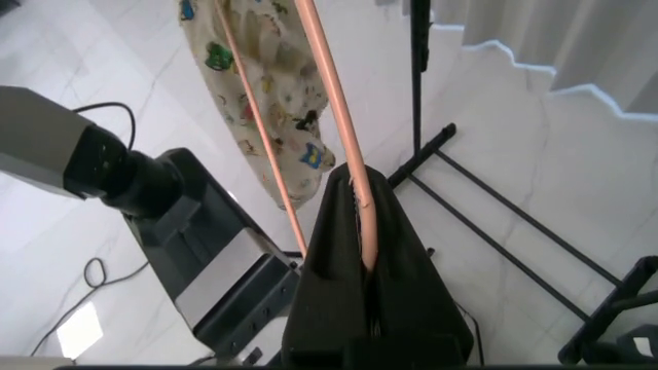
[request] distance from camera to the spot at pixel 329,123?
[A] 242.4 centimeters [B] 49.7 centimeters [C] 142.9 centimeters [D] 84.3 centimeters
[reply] C
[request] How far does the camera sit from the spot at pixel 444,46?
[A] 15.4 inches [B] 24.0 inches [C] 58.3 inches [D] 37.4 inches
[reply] C
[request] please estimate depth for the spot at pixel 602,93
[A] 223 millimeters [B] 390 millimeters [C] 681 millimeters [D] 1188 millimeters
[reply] D
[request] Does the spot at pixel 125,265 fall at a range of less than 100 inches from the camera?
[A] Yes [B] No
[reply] A
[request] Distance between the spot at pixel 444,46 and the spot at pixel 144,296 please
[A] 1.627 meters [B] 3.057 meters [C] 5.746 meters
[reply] A
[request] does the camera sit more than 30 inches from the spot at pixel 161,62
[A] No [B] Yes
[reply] B
